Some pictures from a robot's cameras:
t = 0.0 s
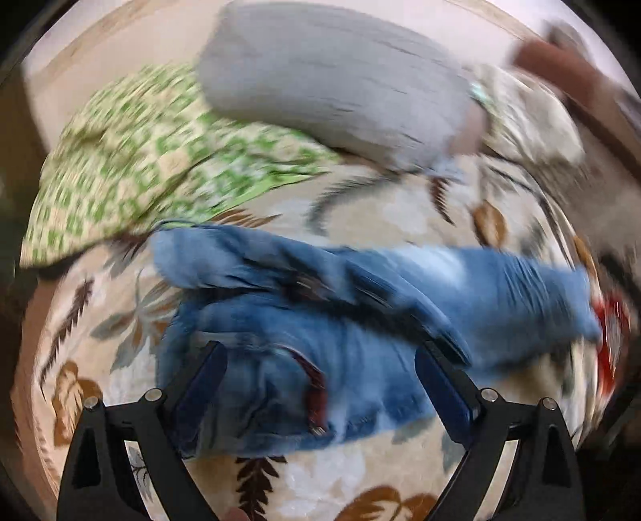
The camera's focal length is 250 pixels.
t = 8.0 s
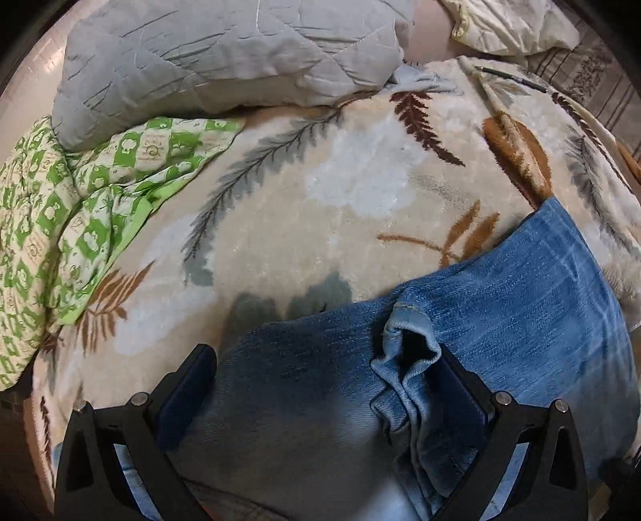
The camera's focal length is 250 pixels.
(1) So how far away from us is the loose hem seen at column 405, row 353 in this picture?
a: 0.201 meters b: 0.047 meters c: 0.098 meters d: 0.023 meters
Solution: c
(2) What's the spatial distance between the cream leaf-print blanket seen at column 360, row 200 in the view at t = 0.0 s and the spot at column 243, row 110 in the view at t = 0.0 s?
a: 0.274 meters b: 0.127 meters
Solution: a
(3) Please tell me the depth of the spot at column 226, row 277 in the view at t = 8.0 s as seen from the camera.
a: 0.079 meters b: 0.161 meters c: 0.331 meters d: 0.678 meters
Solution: b
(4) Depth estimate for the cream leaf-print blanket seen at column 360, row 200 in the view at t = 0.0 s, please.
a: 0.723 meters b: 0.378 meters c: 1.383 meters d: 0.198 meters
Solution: b
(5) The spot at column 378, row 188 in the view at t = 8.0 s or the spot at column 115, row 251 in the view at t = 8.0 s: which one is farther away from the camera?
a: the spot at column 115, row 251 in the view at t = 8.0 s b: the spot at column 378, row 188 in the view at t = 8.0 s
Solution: a
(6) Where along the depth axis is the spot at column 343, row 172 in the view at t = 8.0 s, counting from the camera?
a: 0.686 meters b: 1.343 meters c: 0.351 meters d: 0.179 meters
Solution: d
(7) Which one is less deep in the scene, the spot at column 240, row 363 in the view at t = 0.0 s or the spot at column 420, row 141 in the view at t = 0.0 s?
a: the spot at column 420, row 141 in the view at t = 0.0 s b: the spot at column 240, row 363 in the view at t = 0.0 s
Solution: b
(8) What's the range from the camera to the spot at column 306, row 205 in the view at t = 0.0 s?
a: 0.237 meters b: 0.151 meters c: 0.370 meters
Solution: c
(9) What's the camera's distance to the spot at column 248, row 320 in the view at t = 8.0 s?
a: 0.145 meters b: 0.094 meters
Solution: a
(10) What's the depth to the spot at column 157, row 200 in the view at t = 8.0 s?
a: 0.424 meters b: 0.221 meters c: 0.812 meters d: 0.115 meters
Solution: b
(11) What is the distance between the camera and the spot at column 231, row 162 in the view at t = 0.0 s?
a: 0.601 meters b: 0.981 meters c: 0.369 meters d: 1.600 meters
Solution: c
